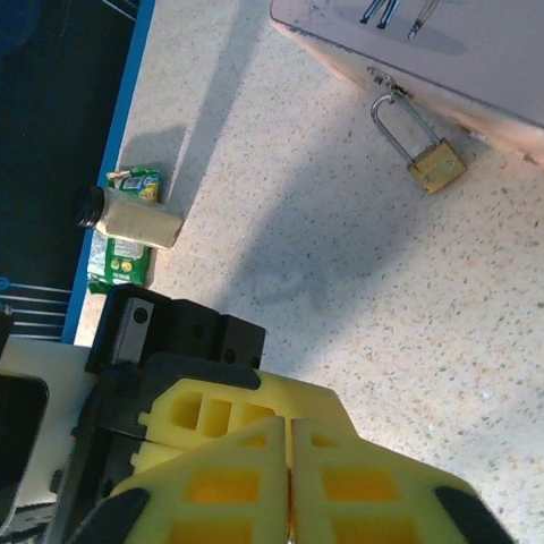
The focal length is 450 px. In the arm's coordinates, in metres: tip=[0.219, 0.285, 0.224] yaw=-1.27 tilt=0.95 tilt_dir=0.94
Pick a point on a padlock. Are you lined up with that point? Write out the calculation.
Padlock: pixel (421, 152)
Going straight down, the gripper lands at: (531, 406)
Gap right in the picture ≈ -0.041 m
Gap up in the picture ≈ 0.166 m
Picture right, in the arm's axes = (cos(yaw), sin(yaw)) = (cos(-1.27), sin(-1.27)) = (0.296, -0.955)
Picture up, in the arm's axes = (-sin(yaw), cos(yaw)) = (0.955, 0.296)
Move = gap right × picture right + gap up × picture up = -0.041 × (0.296, -0.955) + 0.166 × (0.955, 0.296) = (0.146, 0.088) m
Target = tip + move = (0.219, 0.285) + (0.146, 0.088) = (0.365, 0.373) m
Length of the move = √(0.146² + 0.088²) = 0.170 m
Lined up (within 0.02 m)? 0.170 ≥ 0.02, so no
